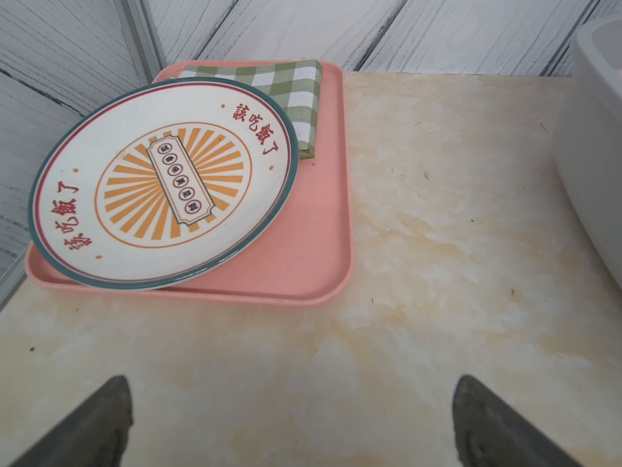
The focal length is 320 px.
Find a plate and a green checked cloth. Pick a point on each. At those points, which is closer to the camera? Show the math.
Plate: pixel (162, 184), depth ≈ 25.5 cm
Green checked cloth: pixel (291, 81), depth ≈ 34.3 cm
Comparison: 25.5 < 34.3
Closer: plate
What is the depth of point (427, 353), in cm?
17.7
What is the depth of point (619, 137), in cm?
17.4
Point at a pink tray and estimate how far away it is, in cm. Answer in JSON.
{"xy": [294, 267], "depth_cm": 21.4}
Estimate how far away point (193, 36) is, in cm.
42.5
